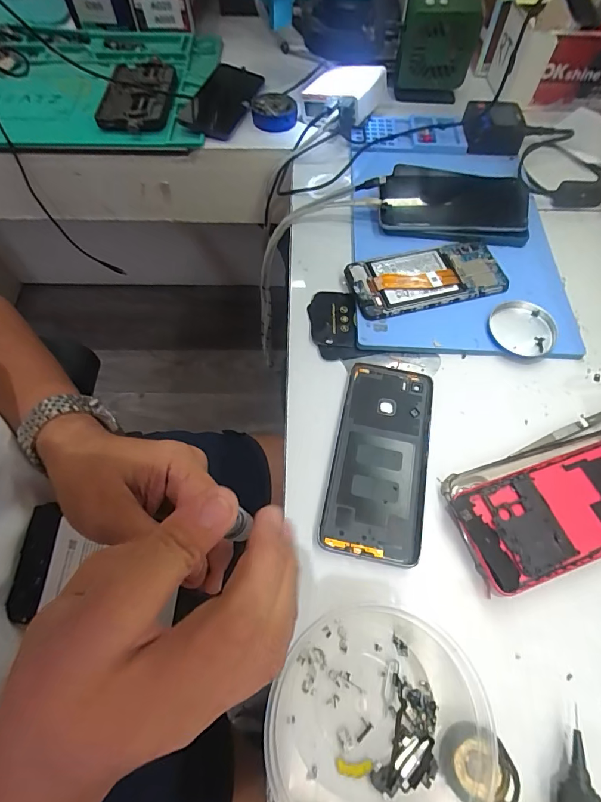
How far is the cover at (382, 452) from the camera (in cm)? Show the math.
Edges: (403, 370), (365, 557)
Real size: about 15.7 cm
Size in the image = sqrt((403 - 365)^2 + (557 - 370)^2) = 191 px
Focal length: about 410 px
Depth = focal length * real size / size in the image = 410 * 15.7 / 191 = 33.7 cm
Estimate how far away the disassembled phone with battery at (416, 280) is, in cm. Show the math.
Edges: (351, 293), (497, 261)
Real size: about 15.3 cm
Size in the image = sqrt((497 - 351)^2 + (293 - 261)^2) = 149 px
Depth = focal length * real size / size in the image = 410 * 15.3 / 149 = 42.1 cm
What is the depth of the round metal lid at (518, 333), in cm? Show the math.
Edges: (488, 329), (556, 329)
Real size: about 6.7 cm
Size in the image = 556 - 488 = 68 px
Depth = focal length * real size / size in the image = 410 * 6.7 / 68 = 40.4 cm
